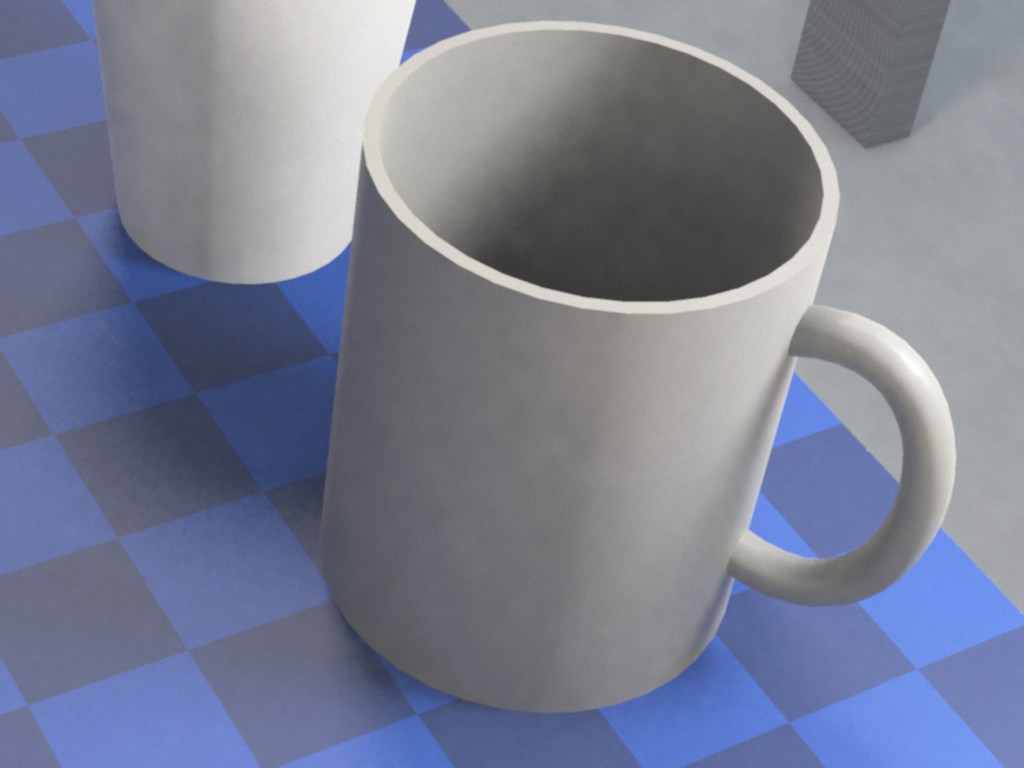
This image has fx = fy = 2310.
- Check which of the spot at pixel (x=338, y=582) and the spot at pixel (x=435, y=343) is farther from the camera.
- the spot at pixel (x=338, y=582)
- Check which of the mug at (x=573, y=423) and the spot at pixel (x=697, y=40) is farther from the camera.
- the spot at pixel (x=697, y=40)
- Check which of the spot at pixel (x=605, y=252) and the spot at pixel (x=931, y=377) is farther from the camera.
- the spot at pixel (x=605, y=252)
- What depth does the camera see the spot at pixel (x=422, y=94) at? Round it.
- ~18 in
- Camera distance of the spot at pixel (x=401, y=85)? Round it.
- ~17 in
